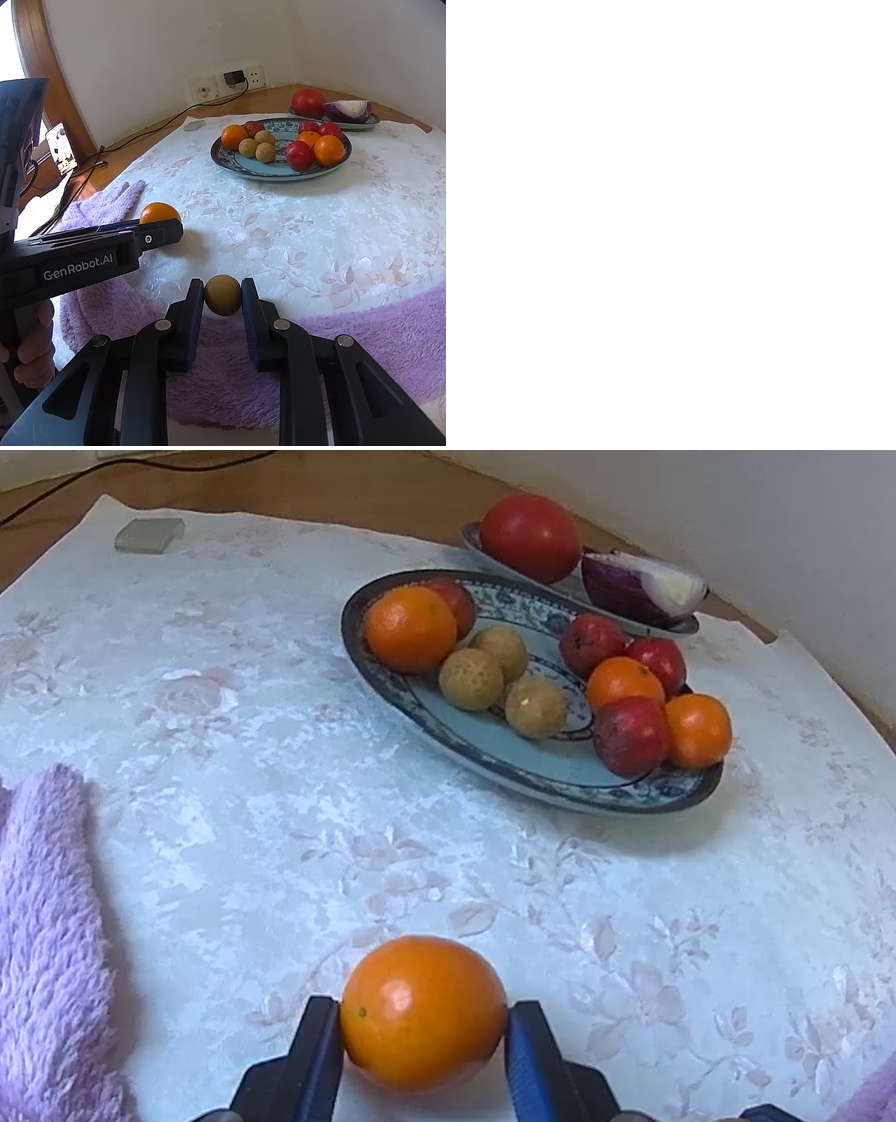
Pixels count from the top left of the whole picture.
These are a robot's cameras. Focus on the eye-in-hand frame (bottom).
Query: How wide must the gripper open to fit around the orange seen at [422, 1012] (millimetres)? Reply in plain English.
Result: Close to 32 mm.
Query: How far is the blue patterned oval plate seen at [539, 787] located from the orange seen at [422, 1012] (millimetres)? Reply in plain English.
Result: ~96 mm
Query: Find the depth of the orange seen at [422, 1012]. I need it in millimetres. Reply in plain English.
Result: 104 mm or so.
